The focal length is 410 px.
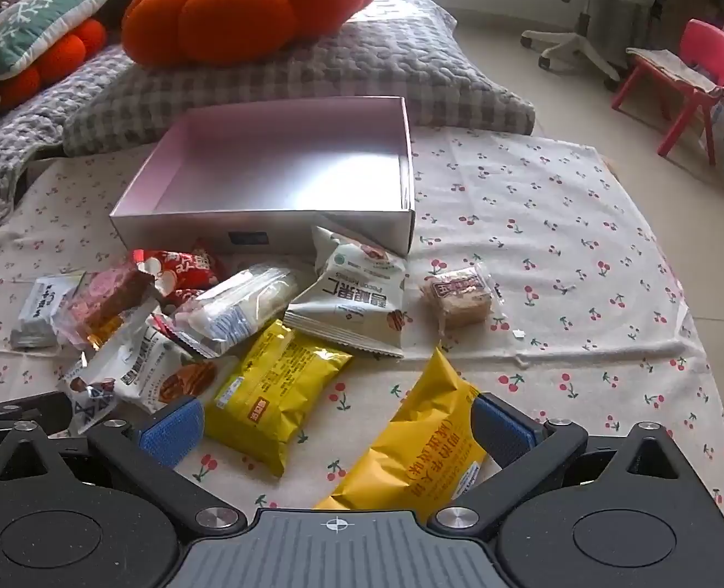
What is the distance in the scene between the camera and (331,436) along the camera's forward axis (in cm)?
23.2

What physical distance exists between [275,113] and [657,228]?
0.94 meters

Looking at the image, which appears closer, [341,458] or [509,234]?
[341,458]

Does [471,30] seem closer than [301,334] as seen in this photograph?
No

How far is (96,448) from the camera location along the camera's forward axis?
2.78 inches

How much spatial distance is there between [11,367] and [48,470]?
323 millimetres

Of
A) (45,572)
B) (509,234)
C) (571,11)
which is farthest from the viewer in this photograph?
(571,11)

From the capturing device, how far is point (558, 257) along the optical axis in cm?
32.2

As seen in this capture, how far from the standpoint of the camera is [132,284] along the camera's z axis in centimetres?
29.1

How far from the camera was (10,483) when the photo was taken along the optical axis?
4.8cm

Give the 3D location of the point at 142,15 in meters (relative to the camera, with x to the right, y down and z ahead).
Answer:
(-0.273, -0.359, 0.376)

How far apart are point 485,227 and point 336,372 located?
0.19m

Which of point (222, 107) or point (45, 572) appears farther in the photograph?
point (222, 107)

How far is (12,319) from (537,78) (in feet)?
5.76

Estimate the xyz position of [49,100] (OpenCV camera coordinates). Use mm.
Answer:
(-524, -334, 486)

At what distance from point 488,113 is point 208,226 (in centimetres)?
35.0

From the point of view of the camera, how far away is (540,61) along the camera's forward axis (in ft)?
4.76

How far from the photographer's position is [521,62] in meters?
1.48

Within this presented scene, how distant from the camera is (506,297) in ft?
0.97

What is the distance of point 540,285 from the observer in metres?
0.30

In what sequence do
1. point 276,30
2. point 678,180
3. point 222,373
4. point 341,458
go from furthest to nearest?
point 678,180
point 276,30
point 222,373
point 341,458

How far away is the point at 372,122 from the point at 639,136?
4.086ft

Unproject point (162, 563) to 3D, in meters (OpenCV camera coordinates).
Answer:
(-0.026, 0.037, 0.042)
